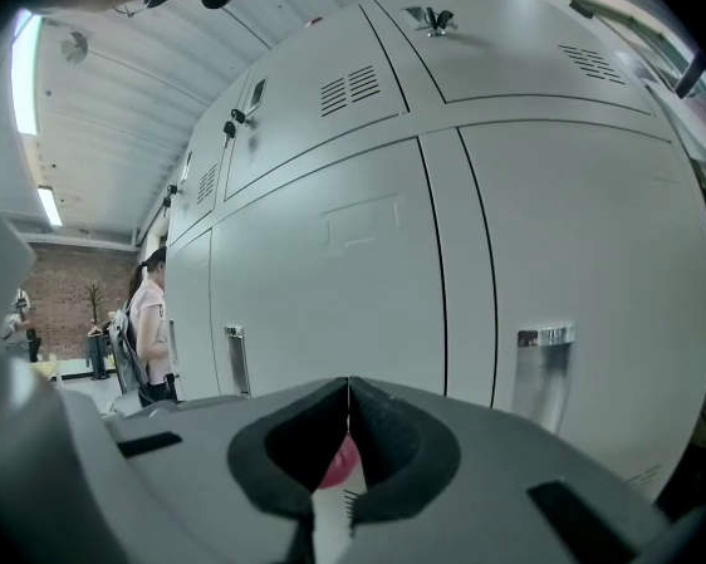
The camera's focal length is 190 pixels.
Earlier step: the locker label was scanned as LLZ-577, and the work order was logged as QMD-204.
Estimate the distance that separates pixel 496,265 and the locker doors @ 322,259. around 4.8 in
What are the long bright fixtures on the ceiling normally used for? They are used to light up the room.
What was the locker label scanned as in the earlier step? The locker label was scanned as LLZ-577.
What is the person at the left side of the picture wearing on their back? A backpack
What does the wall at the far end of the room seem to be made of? Brick
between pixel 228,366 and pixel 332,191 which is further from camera pixel 228,366
